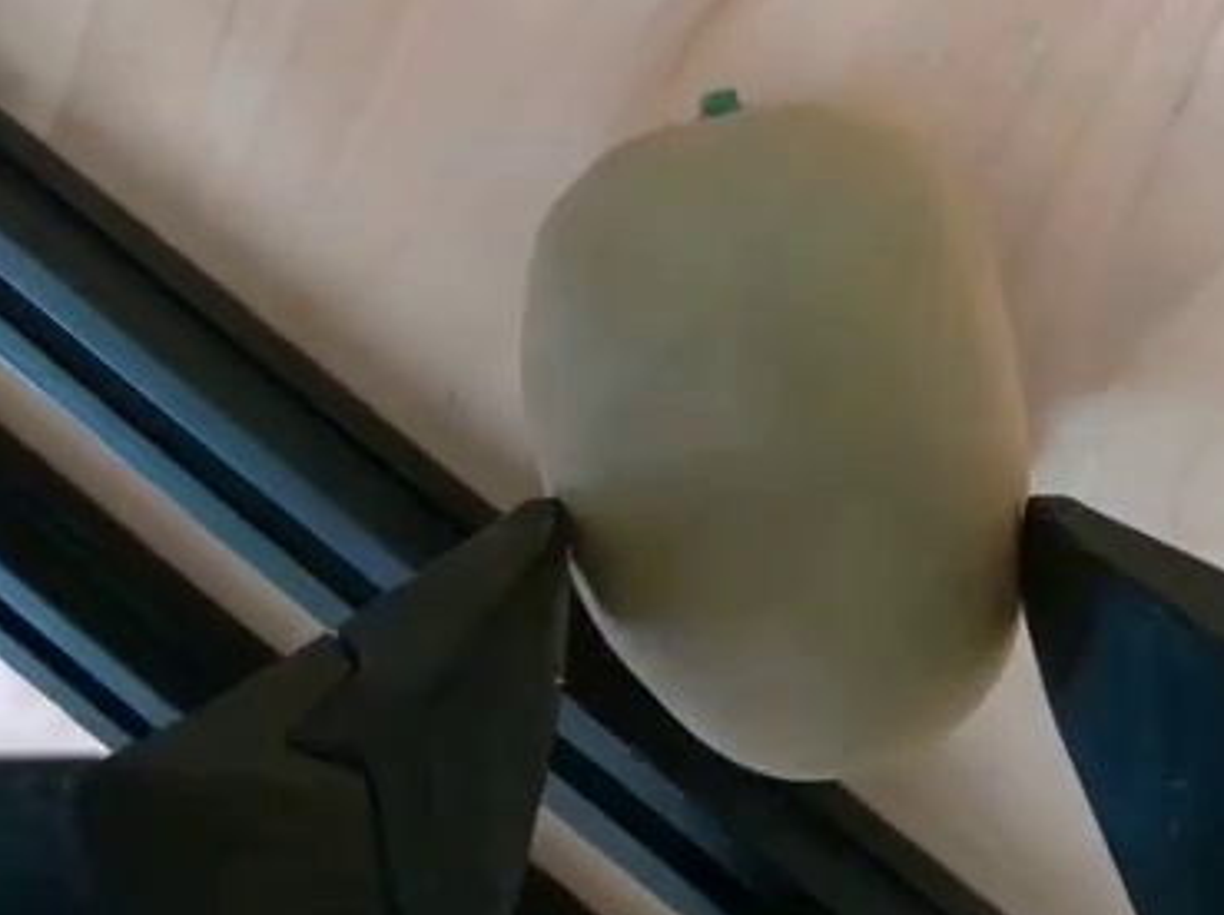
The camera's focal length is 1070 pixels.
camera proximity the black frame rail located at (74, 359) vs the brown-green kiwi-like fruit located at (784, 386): brown-green kiwi-like fruit
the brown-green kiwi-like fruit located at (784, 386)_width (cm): 4.8
